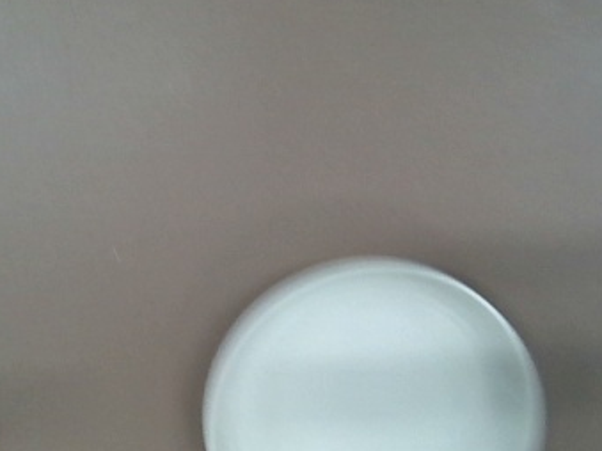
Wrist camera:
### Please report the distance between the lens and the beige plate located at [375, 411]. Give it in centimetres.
Close to 42.0cm.

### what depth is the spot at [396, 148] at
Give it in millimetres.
409mm from the camera.

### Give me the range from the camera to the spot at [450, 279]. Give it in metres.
Close to 0.394m.

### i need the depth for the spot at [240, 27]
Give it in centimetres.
The spot at [240, 27] sits about 39.8cm away.

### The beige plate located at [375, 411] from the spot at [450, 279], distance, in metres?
0.096m or so.

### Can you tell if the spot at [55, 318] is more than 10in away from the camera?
yes

